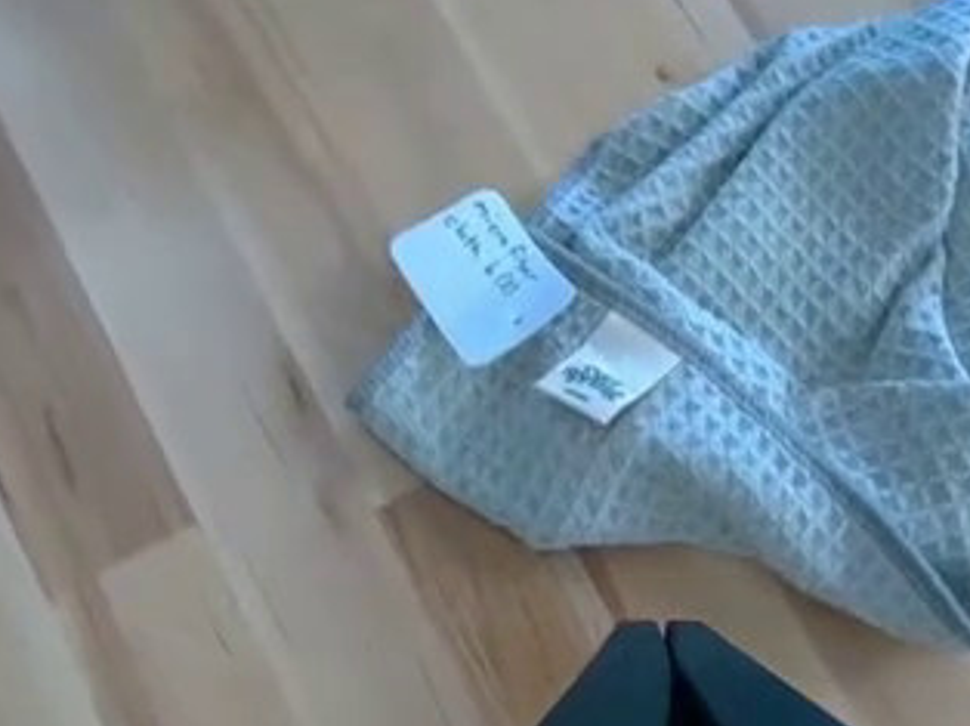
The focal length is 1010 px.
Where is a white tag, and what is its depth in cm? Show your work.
Pixel: (486, 285)
Endpoints: (429, 310), (530, 239)
Size in the image = √((530 - 429)² + (310 - 239)²) = 123 px
Real size ≈ 3.5 cm
Distance from the camera = focal length × real size / size in the image = 1010 × 3.5 / 123 = 28.7 cm
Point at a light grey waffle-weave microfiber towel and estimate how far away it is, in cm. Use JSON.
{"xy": [863, 217], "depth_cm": 29.2}
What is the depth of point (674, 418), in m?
0.260
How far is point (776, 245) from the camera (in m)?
0.294
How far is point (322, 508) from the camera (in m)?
0.280
